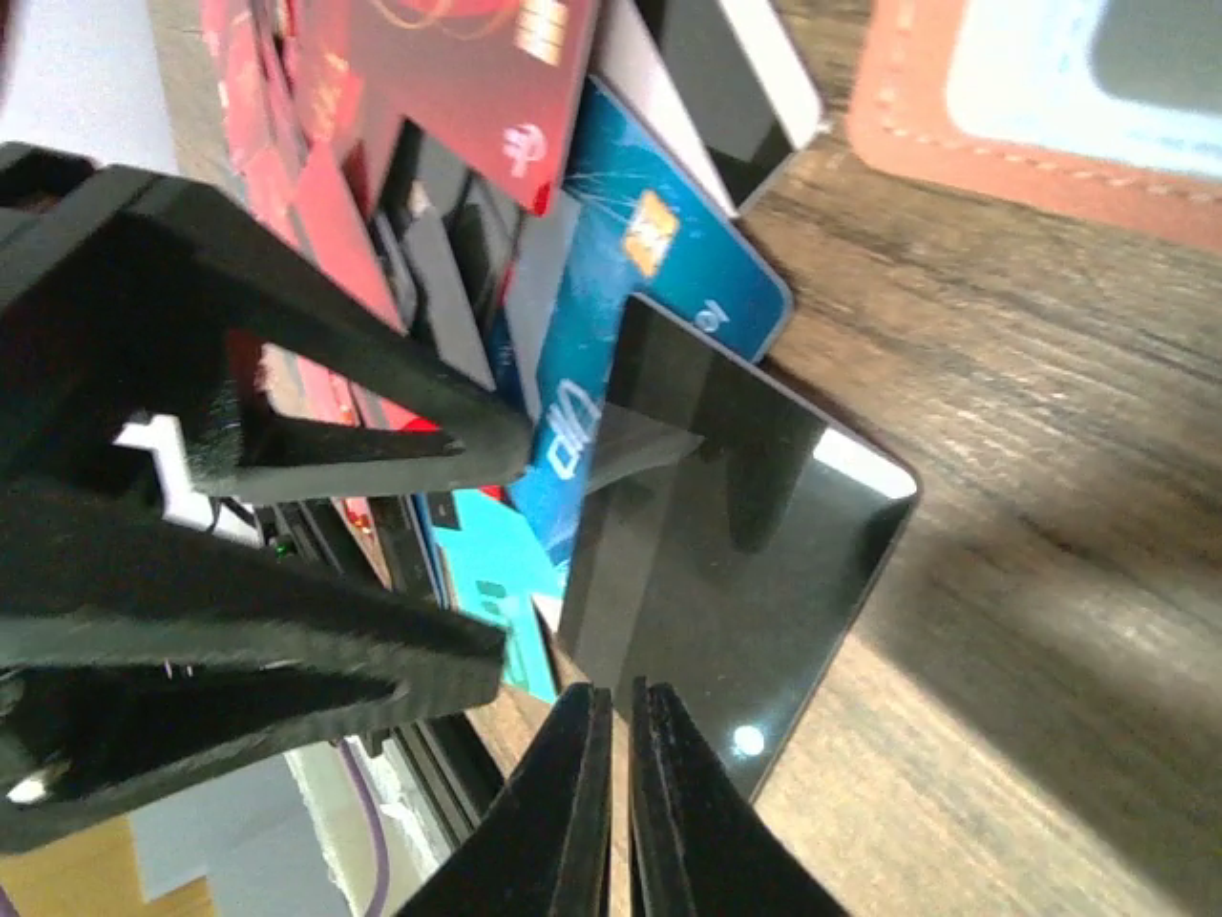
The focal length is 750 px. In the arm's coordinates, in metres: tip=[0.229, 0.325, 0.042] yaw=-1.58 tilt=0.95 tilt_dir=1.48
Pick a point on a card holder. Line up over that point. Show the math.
Card holder: pixel (905, 134)
Where the gripper would land: (784, 646)
Offset right in the image ~ 0.011 m
Offset up in the image ~ 0.070 m
Image right, in the arm's axes = (cos(yaw), sin(yaw)) = (cos(-1.58), sin(-1.58)) = (-0.009, -1.000)
Image up, in the arm's axes = (-sin(yaw), cos(yaw)) = (1.000, -0.009)
Move = offset right * image right + offset up * image up = 0.011 * (-0.009, -1.000) + 0.070 * (1.000, -0.009) = (0.070, -0.012) m
Goal = tip + move = (0.229, 0.325) + (0.070, -0.012) = (0.299, 0.313) m
Distance to move = sqrt(0.070**2 + (-0.012)**2) = 0.071 m
Lined up already (within 0.02 m)? 0.071 >= 0.02, so no
